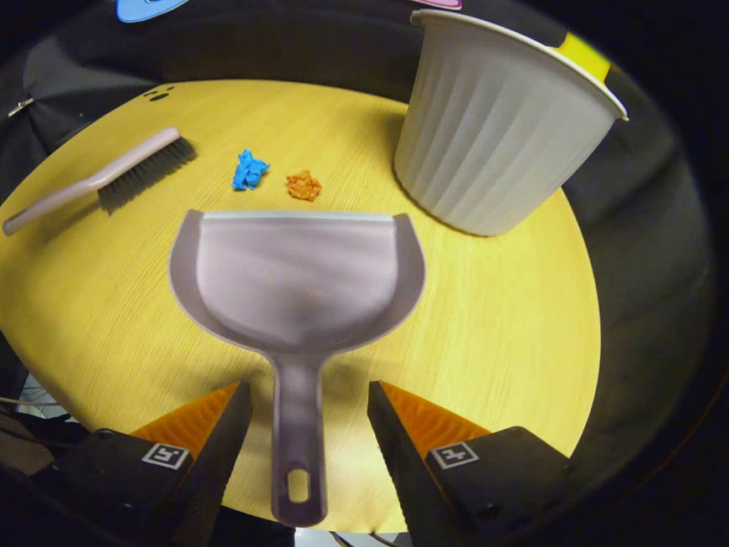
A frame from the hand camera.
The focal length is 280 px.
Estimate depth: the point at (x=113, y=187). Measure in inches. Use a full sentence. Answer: The distance between the lens and the point at (x=113, y=187) is 7.6 inches.
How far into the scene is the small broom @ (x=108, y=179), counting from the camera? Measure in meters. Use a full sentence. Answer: In camera coordinates, the small broom @ (x=108, y=179) has a depth of 0.174 meters.
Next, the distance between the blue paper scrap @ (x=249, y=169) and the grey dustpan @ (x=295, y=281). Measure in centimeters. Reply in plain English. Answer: Straight-line distance, the blue paper scrap @ (x=249, y=169) to the grey dustpan @ (x=295, y=281): 15.3 centimeters.
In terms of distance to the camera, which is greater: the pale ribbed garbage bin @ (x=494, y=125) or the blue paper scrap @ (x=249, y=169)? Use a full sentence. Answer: Checking the pale ribbed garbage bin @ (x=494, y=125) against the blue paper scrap @ (x=249, y=169), the farther from the camera turns out to be the blue paper scrap.
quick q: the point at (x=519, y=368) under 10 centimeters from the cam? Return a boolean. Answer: False
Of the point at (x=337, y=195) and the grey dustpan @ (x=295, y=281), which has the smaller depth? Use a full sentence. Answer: For the point at (x=337, y=195) versus the grey dustpan @ (x=295, y=281), closer to the camera is the grey dustpan @ (x=295, y=281).
